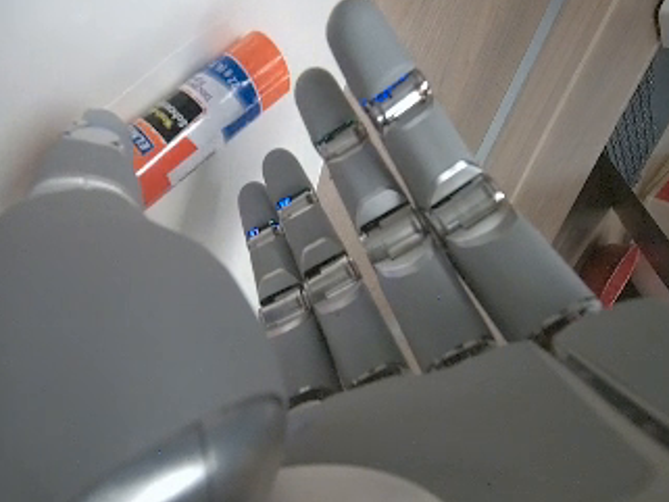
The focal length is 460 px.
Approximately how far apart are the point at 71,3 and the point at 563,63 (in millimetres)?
421

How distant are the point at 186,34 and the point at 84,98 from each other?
47 millimetres

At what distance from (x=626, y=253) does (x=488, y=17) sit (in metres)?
0.77

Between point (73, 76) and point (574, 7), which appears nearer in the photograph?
point (73, 76)

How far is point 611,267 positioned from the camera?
96.5cm

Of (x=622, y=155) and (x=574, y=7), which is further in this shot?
(x=622, y=155)

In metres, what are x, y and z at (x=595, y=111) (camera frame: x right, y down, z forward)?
(0.270, -0.136, 0.544)

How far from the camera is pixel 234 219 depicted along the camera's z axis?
22.4 cm

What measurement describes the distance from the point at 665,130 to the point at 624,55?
1.786ft

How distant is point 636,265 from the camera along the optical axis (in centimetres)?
110.0

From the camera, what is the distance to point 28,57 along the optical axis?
0.14 metres

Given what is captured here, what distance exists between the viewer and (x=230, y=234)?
0.739ft

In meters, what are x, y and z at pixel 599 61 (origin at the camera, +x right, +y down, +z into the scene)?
(0.251, -0.170, 0.499)

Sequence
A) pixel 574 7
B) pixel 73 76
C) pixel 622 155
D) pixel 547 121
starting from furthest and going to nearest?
pixel 622 155, pixel 547 121, pixel 574 7, pixel 73 76

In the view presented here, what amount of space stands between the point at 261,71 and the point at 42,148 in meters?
0.09

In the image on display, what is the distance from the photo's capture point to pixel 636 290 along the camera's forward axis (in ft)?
3.74

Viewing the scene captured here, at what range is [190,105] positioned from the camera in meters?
0.17

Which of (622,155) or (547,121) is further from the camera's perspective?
(622,155)

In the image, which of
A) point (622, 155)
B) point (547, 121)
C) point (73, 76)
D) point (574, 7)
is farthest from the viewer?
point (622, 155)

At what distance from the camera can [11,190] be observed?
0.15 metres

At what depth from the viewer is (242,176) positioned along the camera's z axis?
21.7 centimetres

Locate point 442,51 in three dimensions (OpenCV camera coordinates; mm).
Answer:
(67, -119, 315)

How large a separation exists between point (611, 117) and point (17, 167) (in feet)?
2.04
